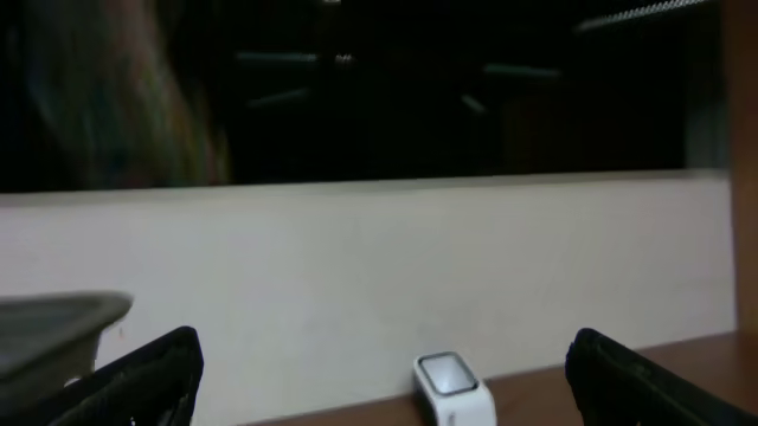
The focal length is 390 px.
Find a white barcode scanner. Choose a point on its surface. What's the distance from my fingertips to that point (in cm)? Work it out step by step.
Where the fingertips would meet: pixel (378, 349), depth: about 9.5 cm
White barcode scanner: pixel (456, 397), depth: about 53.6 cm
Forward = object depth - fingertip depth = 53.6 - 9.5 = 44.1 cm
Right of the fingertips: about 10.5 cm
Down from the fingertips: about 22.3 cm
Distance = sqrt(forward^2 + right^2 + down^2) = sqrt(44.1^2 + 10.5^2 + 22.3^2) = 50.5 cm
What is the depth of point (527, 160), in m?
0.750
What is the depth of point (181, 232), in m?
0.578
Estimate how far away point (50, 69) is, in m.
0.530
